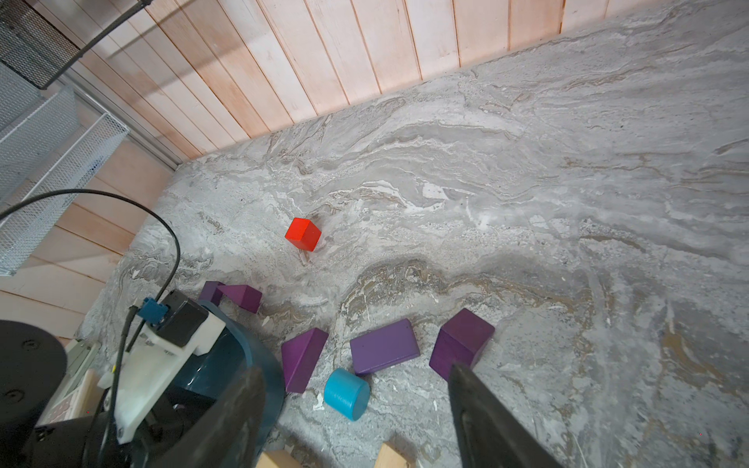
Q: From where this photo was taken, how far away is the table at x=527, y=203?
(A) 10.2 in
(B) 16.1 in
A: (A)
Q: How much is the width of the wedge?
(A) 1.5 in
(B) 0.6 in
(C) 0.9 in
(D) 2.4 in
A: (A)
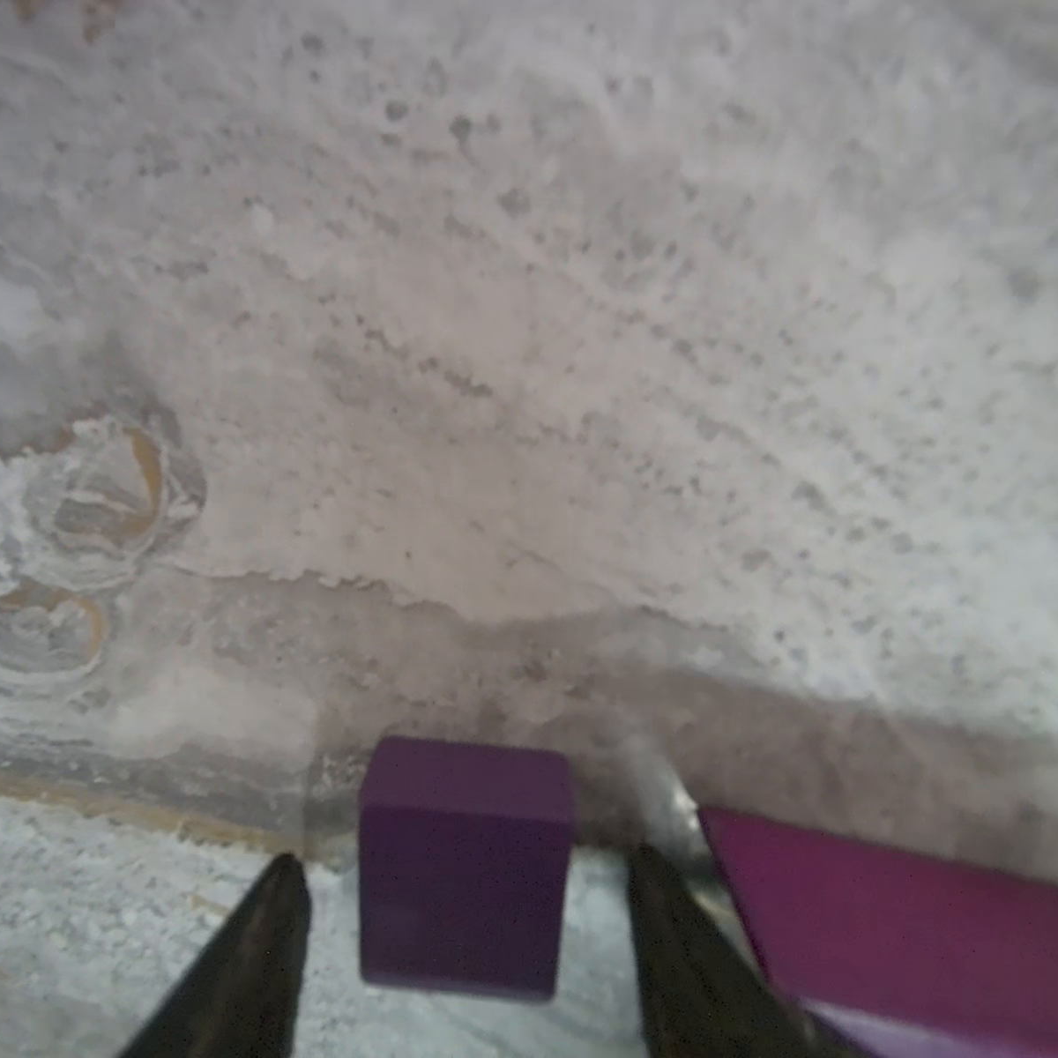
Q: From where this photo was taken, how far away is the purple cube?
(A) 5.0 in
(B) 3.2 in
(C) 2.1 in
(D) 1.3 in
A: (B)
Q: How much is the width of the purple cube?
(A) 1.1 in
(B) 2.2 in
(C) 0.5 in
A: (A)
